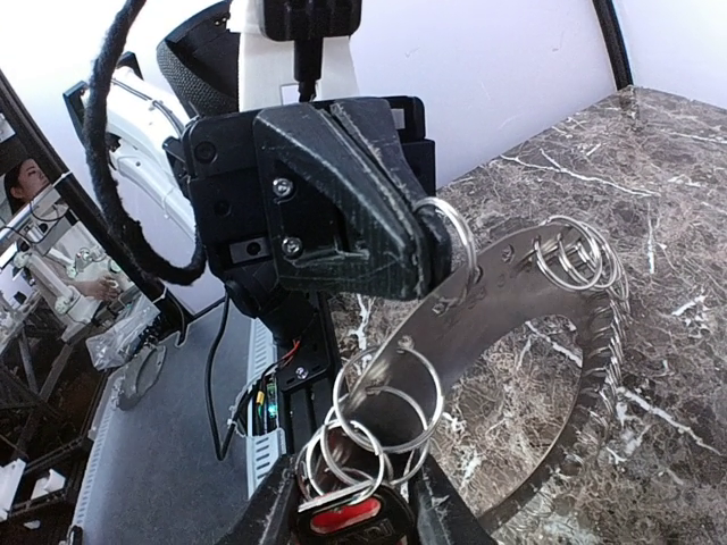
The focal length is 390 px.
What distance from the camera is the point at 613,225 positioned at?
14.34 inches

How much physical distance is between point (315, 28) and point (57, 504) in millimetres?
728

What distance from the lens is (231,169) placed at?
128mm

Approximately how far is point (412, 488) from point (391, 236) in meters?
0.06

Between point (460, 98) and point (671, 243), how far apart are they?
0.42 metres

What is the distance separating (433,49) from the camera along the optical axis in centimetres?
55.3

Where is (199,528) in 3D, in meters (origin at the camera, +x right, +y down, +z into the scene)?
(-0.159, 0.265, 0.324)

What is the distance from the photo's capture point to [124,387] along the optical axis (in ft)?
2.06

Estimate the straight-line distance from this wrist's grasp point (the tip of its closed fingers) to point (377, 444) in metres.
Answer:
0.02

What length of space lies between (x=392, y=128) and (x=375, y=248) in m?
0.05

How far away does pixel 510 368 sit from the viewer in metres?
0.32

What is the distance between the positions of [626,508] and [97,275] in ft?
4.16

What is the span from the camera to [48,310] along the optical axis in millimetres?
2901

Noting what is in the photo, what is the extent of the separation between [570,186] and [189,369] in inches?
24.49

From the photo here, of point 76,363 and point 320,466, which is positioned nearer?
point 320,466

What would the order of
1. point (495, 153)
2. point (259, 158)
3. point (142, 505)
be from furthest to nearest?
1. point (495, 153)
2. point (142, 505)
3. point (259, 158)

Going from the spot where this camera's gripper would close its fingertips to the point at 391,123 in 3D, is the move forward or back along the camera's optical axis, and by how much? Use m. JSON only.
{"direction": "forward", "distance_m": 0.023}

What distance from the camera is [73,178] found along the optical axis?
524 millimetres

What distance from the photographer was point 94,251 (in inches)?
38.02

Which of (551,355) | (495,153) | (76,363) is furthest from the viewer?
(76,363)

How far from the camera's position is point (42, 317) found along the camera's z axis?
286.9 cm

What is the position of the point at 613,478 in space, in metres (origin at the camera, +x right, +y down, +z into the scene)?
(0.179, 0.140, 0.199)

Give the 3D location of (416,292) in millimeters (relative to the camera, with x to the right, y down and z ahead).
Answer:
(14, 4, 82)

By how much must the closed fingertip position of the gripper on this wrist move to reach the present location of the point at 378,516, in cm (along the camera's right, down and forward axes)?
(0.5, 0.2, -1.9)

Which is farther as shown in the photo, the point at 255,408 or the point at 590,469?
the point at 255,408

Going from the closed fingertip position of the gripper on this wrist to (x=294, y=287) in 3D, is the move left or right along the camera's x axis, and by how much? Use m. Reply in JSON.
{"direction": "left", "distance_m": 0.021}

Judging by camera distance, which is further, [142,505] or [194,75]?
[142,505]
